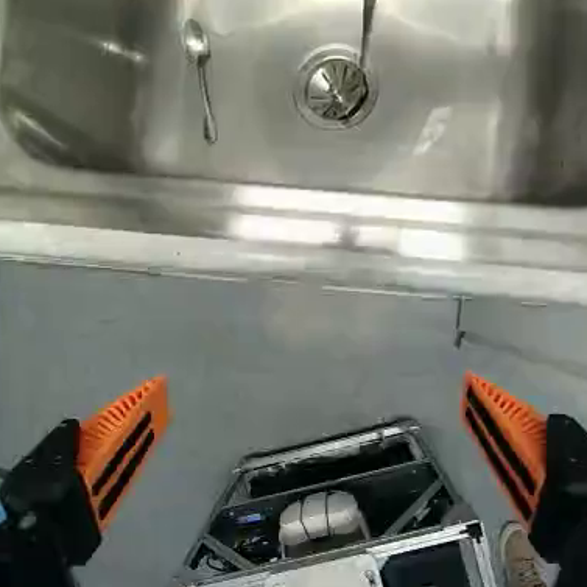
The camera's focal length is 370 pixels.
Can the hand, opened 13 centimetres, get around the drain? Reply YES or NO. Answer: YES.
